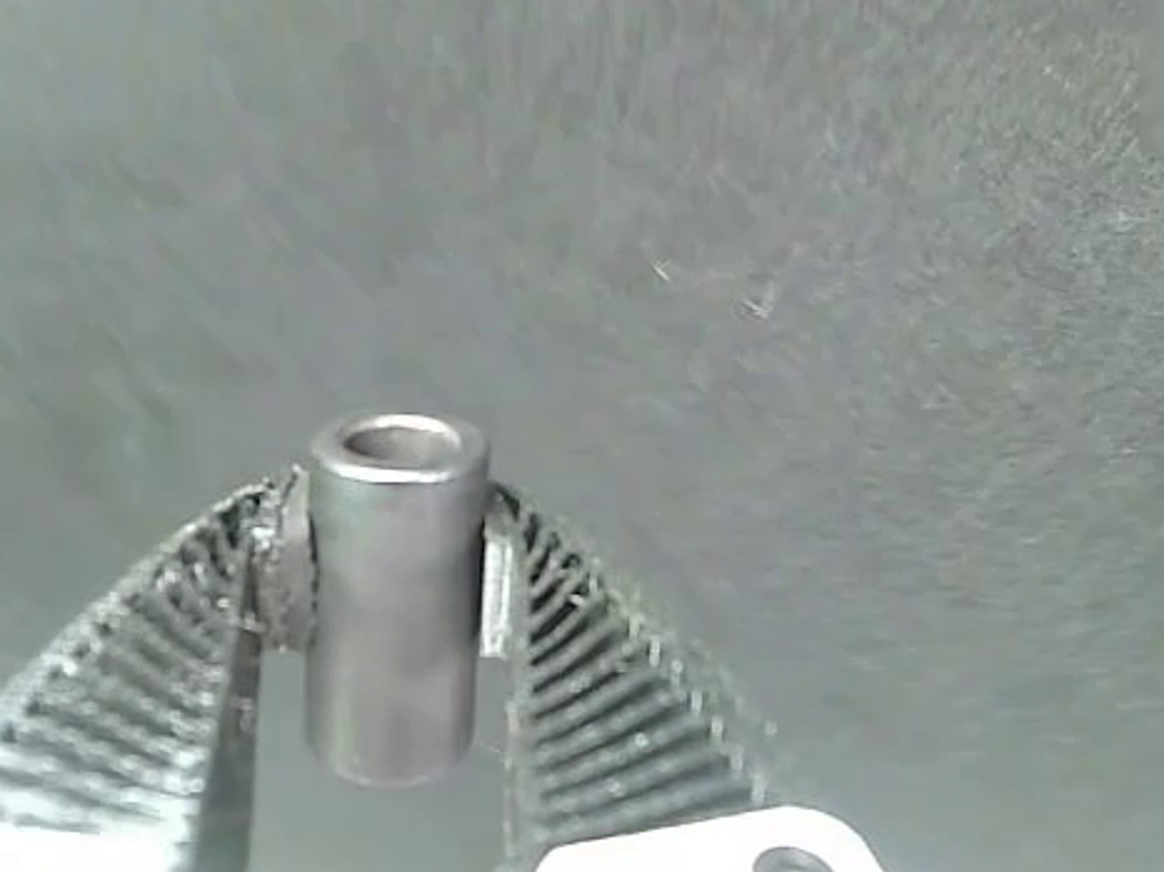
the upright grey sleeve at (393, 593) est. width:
19 millimetres
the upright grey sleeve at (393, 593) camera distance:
122 millimetres
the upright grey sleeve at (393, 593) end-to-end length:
42 millimetres
